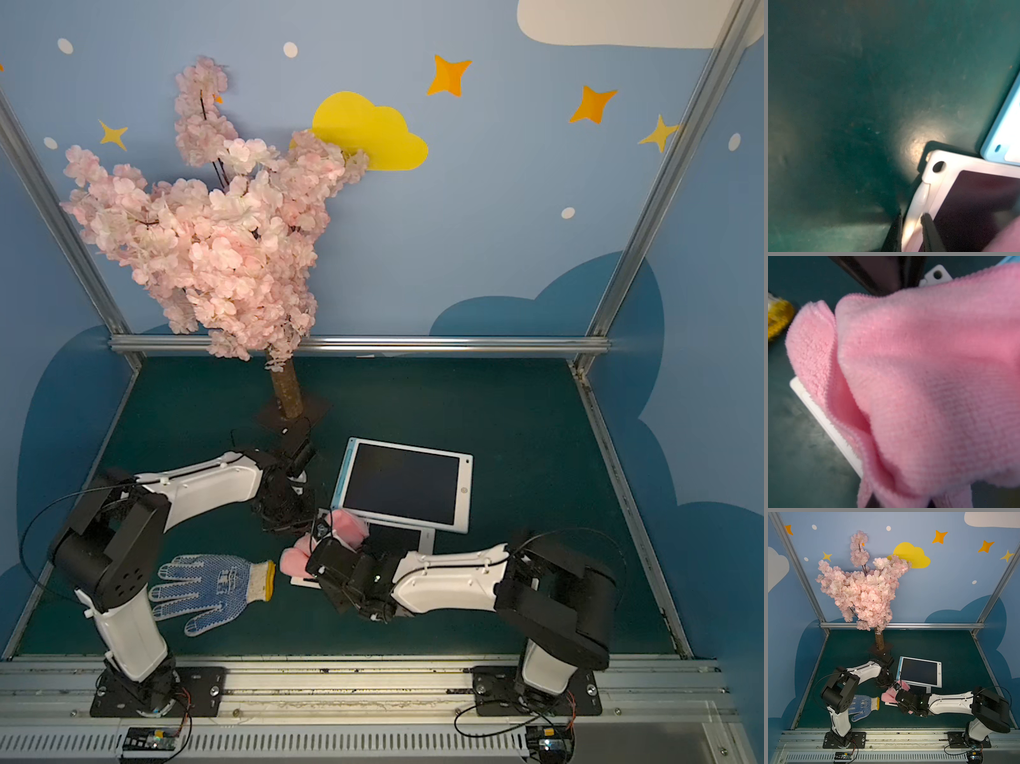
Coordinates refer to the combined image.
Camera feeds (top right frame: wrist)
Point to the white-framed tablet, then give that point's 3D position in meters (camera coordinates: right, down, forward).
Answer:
(975,196), at (0.057, 0.046, 0.090)

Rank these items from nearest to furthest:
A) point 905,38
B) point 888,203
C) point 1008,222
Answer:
point 905,38, point 888,203, point 1008,222

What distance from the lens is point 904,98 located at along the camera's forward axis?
6.2 cm

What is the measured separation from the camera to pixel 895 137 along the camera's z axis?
0.228ft

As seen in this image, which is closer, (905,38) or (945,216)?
(905,38)

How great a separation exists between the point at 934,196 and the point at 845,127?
0.065 m

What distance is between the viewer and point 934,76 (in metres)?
0.060

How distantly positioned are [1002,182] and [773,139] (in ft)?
0.428

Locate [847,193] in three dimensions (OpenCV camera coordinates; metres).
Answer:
(-0.024, 0.034, 0.080)

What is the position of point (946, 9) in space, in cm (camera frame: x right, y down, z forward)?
(2.0, -4.0, 5.0)

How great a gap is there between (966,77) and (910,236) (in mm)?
100

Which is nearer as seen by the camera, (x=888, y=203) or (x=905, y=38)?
(x=905, y=38)

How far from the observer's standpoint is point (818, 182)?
0.075 metres

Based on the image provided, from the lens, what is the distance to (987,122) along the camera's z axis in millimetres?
72

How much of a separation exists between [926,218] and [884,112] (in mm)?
64

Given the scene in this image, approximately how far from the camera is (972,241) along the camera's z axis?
0.361 feet

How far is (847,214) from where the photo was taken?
0.284ft

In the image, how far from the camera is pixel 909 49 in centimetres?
5.5
